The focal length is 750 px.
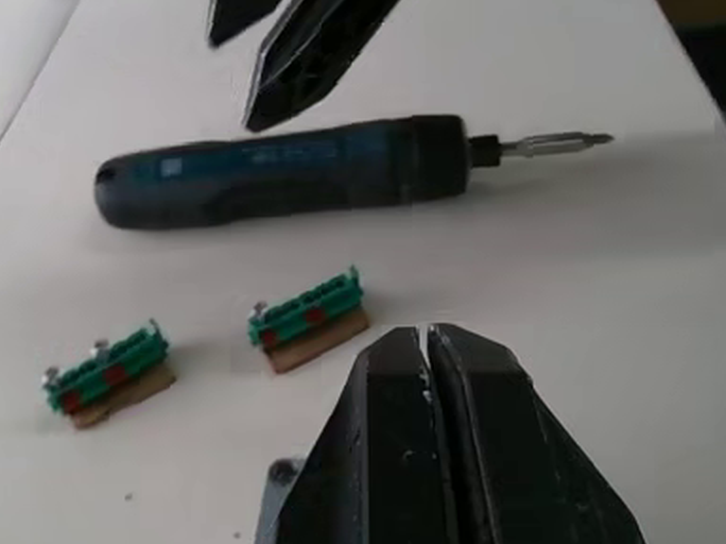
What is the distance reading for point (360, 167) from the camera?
327 millimetres

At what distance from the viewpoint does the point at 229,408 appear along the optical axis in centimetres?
28.0

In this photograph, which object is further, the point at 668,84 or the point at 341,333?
the point at 668,84

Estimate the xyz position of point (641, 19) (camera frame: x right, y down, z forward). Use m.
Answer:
(0.166, -0.150, 0.447)

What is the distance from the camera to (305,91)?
0.291 meters

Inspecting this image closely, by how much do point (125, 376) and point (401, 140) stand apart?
0.498 ft

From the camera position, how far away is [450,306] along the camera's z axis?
0.994 ft

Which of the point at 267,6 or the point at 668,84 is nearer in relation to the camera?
the point at 267,6

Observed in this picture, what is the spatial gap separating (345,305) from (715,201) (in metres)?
0.173

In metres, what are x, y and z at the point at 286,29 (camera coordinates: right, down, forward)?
(-0.028, -0.089, 0.275)

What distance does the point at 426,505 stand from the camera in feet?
0.205

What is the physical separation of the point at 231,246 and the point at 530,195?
0.458ft

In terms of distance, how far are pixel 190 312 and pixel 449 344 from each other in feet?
0.812

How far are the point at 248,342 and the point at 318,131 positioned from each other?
101 millimetres

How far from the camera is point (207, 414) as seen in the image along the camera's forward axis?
279mm

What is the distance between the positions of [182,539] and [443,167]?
18.5cm

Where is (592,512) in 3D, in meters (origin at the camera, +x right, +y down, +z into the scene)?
(0.020, 0.021, 0.065)

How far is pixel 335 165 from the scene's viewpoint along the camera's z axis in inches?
12.89

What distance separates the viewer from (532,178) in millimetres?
354

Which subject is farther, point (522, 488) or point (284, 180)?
point (284, 180)

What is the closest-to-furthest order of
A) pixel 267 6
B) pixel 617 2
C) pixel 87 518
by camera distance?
pixel 87 518
pixel 267 6
pixel 617 2

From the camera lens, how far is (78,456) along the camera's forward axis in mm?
272

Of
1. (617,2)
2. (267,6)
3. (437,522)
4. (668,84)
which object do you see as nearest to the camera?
(437,522)
